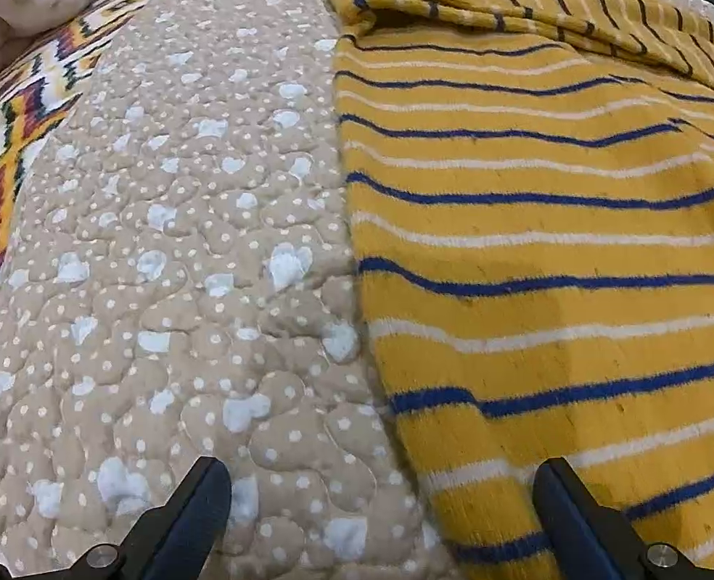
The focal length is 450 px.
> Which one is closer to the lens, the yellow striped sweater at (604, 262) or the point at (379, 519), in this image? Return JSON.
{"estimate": "point at (379, 519)"}
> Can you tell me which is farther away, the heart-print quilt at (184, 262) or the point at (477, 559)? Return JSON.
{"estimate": "heart-print quilt at (184, 262)"}
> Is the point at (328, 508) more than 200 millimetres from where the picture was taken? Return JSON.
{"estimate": false}
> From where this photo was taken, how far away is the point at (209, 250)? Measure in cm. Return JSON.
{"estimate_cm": 16.6}
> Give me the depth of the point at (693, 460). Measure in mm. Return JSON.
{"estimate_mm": 107}
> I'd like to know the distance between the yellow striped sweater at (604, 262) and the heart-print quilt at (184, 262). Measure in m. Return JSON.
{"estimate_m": 0.159}
